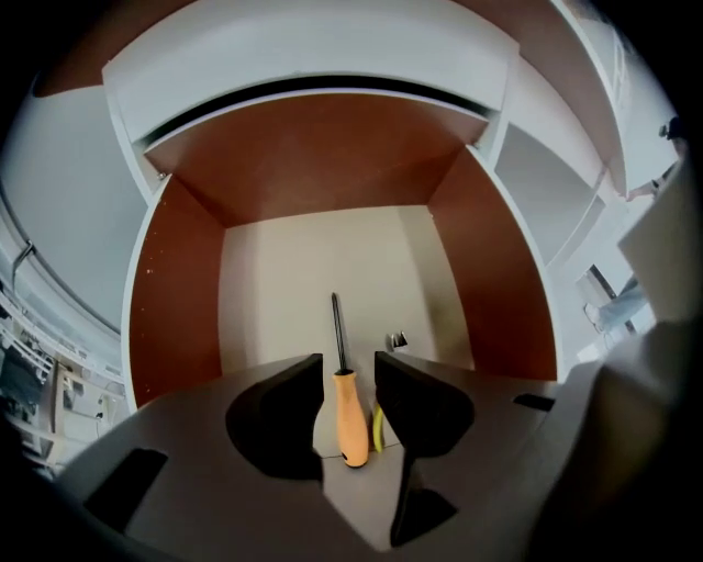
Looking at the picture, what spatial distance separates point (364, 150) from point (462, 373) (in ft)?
0.547

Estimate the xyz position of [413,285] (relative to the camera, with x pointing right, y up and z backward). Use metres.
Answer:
(0.069, -0.010, -0.172)

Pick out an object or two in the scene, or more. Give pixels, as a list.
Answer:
- open red-brown wooden drawer [176,285]

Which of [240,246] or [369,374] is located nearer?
[369,374]

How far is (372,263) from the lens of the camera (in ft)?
0.575

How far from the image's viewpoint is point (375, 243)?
0.182 m

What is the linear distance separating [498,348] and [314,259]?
0.671 feet

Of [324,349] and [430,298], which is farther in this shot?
[430,298]

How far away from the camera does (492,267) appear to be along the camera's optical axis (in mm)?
121

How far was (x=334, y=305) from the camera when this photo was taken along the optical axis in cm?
15.6

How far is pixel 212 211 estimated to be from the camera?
144 millimetres

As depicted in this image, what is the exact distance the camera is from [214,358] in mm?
127

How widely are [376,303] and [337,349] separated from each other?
0.059 meters

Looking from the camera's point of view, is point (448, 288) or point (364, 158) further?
point (448, 288)

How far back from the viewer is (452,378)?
52mm

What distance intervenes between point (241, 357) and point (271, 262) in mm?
102

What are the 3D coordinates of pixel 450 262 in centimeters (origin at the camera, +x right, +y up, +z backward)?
(12.0, 1.7, -17.9)

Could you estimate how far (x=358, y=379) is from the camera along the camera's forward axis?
0.144 meters
